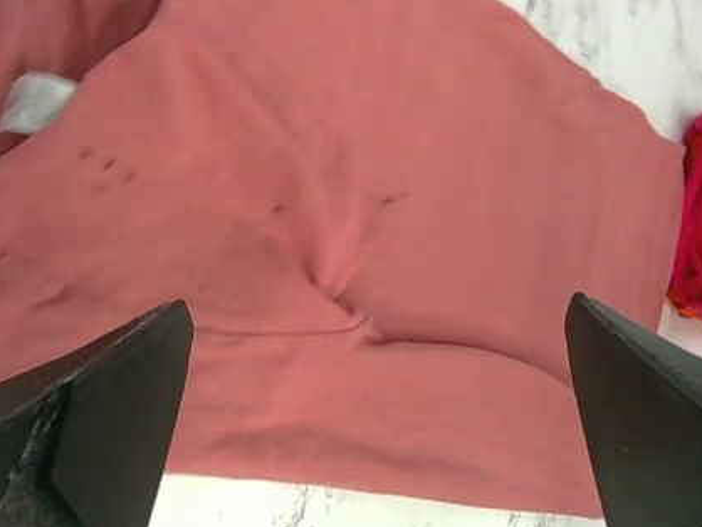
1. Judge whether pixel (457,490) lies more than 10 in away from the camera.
yep
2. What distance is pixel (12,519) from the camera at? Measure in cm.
8.1
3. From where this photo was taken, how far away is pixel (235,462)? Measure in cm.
35.9
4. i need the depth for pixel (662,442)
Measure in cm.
9.7
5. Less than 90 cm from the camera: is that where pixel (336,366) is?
yep
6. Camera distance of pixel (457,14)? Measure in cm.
45.4
